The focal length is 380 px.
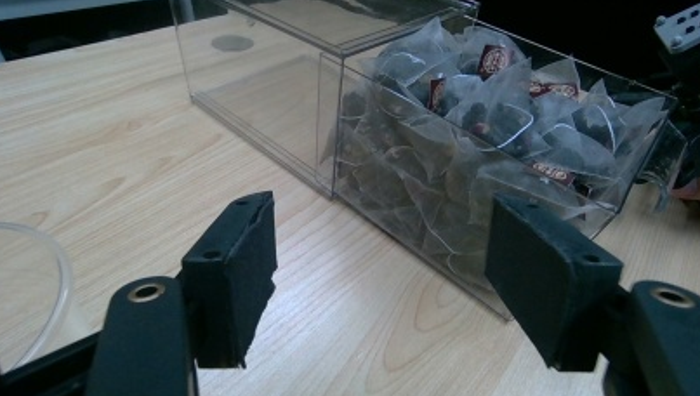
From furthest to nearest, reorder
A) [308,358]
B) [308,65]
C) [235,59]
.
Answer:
[235,59] > [308,65] > [308,358]

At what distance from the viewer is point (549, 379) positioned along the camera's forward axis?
0.198 meters

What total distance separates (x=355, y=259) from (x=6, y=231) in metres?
0.215

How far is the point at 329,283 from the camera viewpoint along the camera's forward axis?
226 mm

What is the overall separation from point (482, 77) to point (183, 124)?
24.4cm

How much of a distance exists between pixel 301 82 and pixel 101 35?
2.072 m

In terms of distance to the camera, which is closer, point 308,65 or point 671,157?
point 308,65

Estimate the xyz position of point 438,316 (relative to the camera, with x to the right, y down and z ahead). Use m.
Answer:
(0.051, 0.069, 0.218)

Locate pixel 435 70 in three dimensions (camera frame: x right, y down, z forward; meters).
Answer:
(0.047, -0.071, 0.209)

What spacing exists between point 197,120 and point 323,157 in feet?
0.477

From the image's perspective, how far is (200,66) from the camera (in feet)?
1.010

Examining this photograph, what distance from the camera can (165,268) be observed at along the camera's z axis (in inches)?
8.67

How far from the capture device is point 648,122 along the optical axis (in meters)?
0.206

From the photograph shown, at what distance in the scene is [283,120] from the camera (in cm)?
26.5

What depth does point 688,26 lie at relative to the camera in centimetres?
25.0

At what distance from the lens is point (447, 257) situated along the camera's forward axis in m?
0.226

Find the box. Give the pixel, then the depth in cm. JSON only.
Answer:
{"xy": [263, 101], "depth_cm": 27.1}
